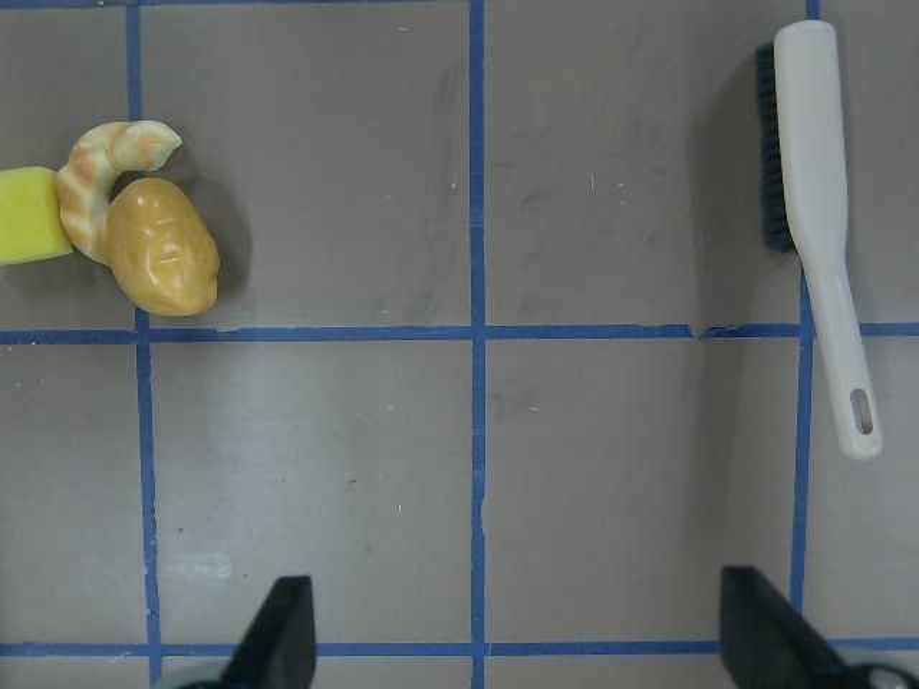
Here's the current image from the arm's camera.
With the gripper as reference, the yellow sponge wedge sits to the left.
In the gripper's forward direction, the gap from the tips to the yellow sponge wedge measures 11.9 in.
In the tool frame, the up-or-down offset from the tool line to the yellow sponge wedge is 4.0 in up.
